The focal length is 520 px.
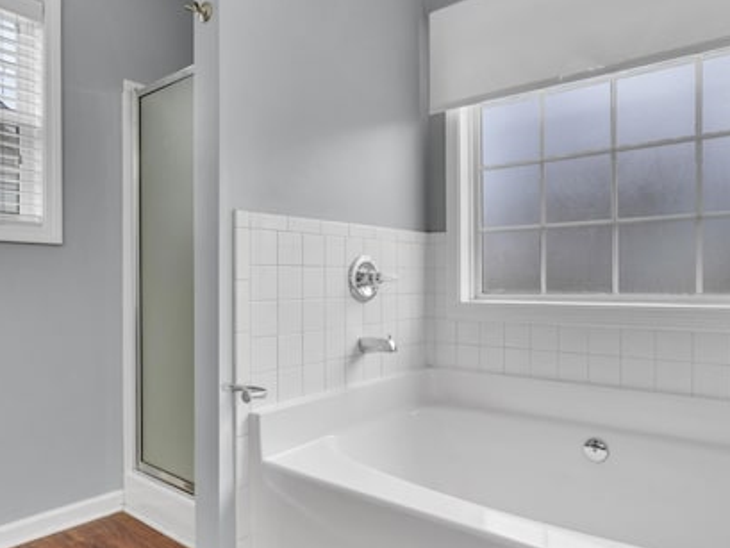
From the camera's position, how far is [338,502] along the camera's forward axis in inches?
51.4

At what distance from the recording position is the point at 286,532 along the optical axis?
4.74 feet

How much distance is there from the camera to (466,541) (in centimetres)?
108

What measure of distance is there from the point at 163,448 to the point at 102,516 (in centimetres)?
42

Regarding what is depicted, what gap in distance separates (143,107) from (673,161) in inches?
87.4

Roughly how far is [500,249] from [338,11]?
117 cm

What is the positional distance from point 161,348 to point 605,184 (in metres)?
1.98

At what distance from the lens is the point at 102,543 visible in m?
2.01

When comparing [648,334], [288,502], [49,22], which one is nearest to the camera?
[288,502]

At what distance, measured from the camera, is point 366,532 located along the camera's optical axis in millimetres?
1246

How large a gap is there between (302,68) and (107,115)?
110 centimetres

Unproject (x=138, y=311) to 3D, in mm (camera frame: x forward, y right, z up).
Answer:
(2371, -1045, -175)

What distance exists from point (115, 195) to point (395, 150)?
51.1 inches

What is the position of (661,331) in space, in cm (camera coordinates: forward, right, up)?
(182, 104, -20)

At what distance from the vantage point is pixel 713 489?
1554 millimetres

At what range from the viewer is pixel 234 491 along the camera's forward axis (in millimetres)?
1533

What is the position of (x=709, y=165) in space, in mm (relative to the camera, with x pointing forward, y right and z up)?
(1851, 1220, 383)

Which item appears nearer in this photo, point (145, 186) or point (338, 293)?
point (338, 293)

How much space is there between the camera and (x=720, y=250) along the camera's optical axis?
1.82m

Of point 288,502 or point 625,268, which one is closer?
point 288,502

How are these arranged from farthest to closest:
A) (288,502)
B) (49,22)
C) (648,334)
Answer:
(49,22) → (648,334) → (288,502)

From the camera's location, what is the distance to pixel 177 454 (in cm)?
215

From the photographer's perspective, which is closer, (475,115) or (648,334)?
(648,334)
